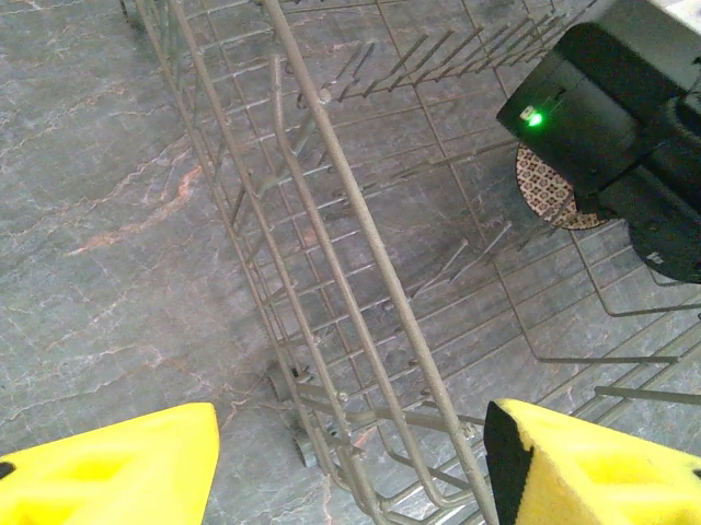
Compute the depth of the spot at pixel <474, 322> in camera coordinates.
42.3 cm.
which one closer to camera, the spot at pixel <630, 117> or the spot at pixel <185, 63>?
The spot at pixel <630, 117>.
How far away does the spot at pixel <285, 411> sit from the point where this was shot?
34.4 cm.
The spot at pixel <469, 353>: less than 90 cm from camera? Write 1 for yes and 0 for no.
1
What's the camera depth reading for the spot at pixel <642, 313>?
49.9 cm.
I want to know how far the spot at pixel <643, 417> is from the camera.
46.7 cm.
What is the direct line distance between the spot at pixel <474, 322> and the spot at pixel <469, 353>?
3.2 cm.
